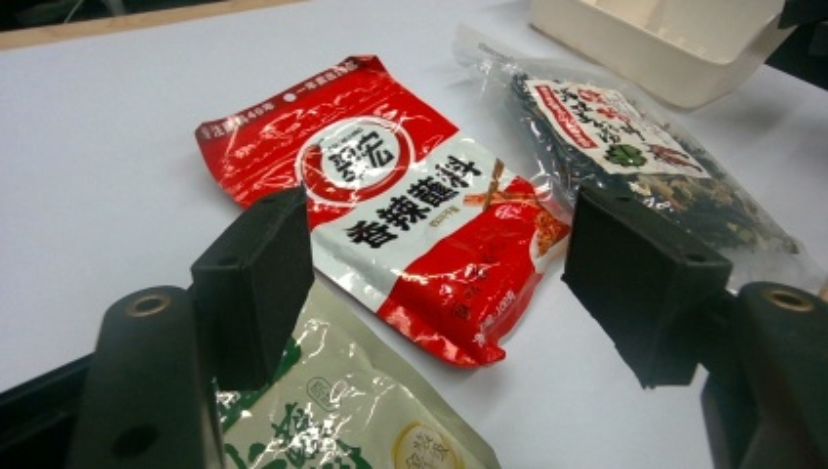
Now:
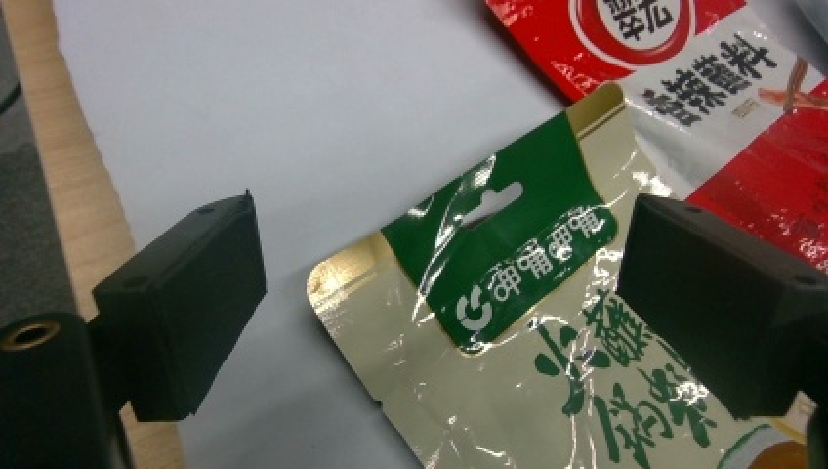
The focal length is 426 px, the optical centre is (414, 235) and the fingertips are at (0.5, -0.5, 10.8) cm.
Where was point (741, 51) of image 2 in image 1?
[452, 168]
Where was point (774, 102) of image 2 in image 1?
[476, 204]
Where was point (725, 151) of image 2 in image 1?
[407, 259]
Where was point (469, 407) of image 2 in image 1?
out of view
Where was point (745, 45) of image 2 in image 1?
[456, 163]
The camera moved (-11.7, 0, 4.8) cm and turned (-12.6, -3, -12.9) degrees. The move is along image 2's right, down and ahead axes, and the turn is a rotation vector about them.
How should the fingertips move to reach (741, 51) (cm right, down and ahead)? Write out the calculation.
Match in image 1: (452, 168)
Lens distortion: small
Without the rotation = (452, 168) rotated by (12.6, 3, 12.9) degrees = (503, 81)
Shift in x = 503 - 741 = -238 px
Pixels from centre = 503 - 414 = 89 px
Depth = (focal length * move right - pixels from centre * move ahead) / shift = (426 * (-11.7) - 89 * 4.8) / (-238) = (-4984.2 - 427.2) / (-238) = -5411.4 / (-238) = 22.7 cm
Right of the camera: about 17.7 cm
Down from the camera: about -9.9 cm
From the fingertips = (right, down, depth) - fingertips = (17.7, -9.9, 22.7) - (0.5, -0.5, 10.8) = (17.2, -9.4, 11.9) cm
Would closing now pinch that exact spot? no
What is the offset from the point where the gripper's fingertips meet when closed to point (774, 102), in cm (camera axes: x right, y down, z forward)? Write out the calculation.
Match in image 1: (476, 204)
Lens distortion: small
Without the rotation = (476, 204) rotated by (12.6, 3, 12.9) degrees = (518, 125)
Shift in x = 518 - 774 = -256 px
Pixels from centre = 518 - 414 = 104 px
Depth = (focal length * move right - pixels from centre * move ahead) / shift = (426 * (-11.7) - 104 * 4.8) / (-256) = (-4984.2 - 499.2) / (-256) = -5483.4 / (-256) = 21.4 cm
Right of the camera: about 18.3 cm
Down from the camera: about -6.7 cm
From the fingertips = (right, down, depth) - fingertips = (18.3, -6.7, 21.4) - (0.5, -0.5, 10.8) = (17.8, -6.2, 10.6) cm
Would closing now pinch that exact spot? no
